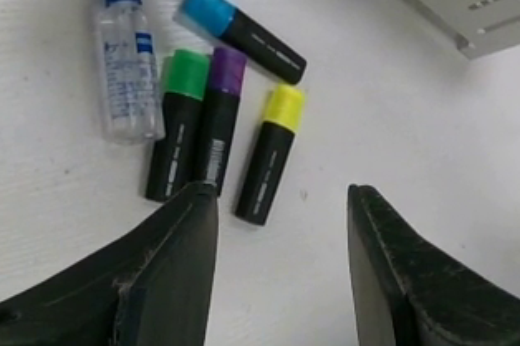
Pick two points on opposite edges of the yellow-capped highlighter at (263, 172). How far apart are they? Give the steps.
Real size ≈ 10.5 cm
Endpoints: (248, 222), (291, 86)
Apparent size = √((291 − 248)² + (222 − 86)²) = 143 px
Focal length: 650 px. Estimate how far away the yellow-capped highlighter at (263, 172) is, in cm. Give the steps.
Depth = focal length × real size / apparent size = 650 × 10.5 / 143 = 47.7 cm
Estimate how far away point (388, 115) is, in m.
0.559
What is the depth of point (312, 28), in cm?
52.6
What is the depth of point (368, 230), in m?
0.111
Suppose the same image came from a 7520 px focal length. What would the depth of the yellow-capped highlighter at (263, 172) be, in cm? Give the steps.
Depth = focal length × real size / apparent size = 7520 × 10.5 / 143 = 552.2 cm
